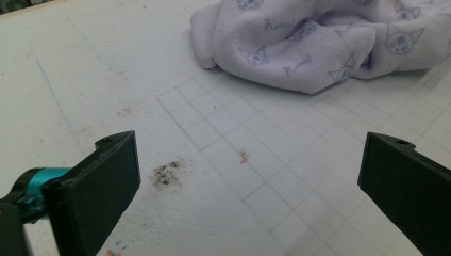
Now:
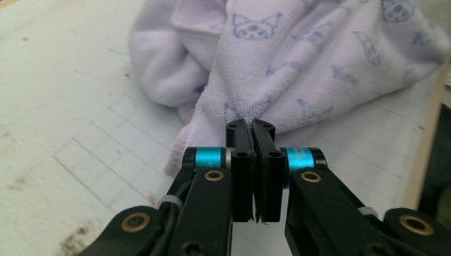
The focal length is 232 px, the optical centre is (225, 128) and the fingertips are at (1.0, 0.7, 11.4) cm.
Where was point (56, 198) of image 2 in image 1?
[155, 132]
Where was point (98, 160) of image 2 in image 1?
[195, 110]
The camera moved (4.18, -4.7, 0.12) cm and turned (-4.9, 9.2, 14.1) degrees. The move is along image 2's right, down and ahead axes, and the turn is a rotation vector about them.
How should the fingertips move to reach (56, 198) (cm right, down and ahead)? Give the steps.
Match in image 1: (155, 132)
Lens distortion: small
With the camera's turn undone = (155, 132) rotated by (4.9, -9.2, -14.1) degrees = (113, 135)
Shift in y = 135 − 198 = -63 px
Pixels from centre = 135 − 128 = 7 px
Depth = (focal length × move down − pixels from centre × move ahead) ÷ shift = (232 × (-4.7) − 7 × 0.12) ÷ (-63) = (-1090.4 − 0.84) ÷ (-63) = -1091.24 ÷ (-63) = 17.3 cm
Right of the camera ≈ -12.8 cm
Down from the camera ≈ 5.3 cm
From the fingertips = (right, down, depth) − fingertips = (-12.8, 5.3, 17.3) − (1.0, 0.7, 11.4) = (-13.8, 4.6, 5.9) cm
Between the fingers? no
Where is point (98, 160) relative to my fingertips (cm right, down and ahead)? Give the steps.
Match in image 1: (195, 110)
Lens distortion: small
With the camera's turn undone = (195, 110) rotated by (4.9, -9.2, -14.1) degrees = (150, 102)
Shift in y = 102 − 160 = -58 px
Pixels from centre = 102 − 128 = -26 px
Depth = (focal length × move down − pixels from centre × move ahead) ÷ shift = (232 × (-4.7) − (-26) × 0.12) ÷ (-58) = (-1090.4 − (-3.12)) ÷ (-58) = -1087.28 ÷ (-58) = 18.7 cm
Right of the camera = (x − centre x) × depth ÷ focal length = (98 − 225) × 18.7 ÷ 232 = -10.2 cm
Down from the camera = (y − centre y) × depth ÷ focal length = (160 − 128) × 18.7 ÷ 232 = 2.6 cm
From the fingertips = (right, down, depth) − fingertips = (-10.2, 2.6, 18.7) − (1.0, 0.7, 11.4) = (-11.2, 1.9, 7.3) cm
Between the fingers? no
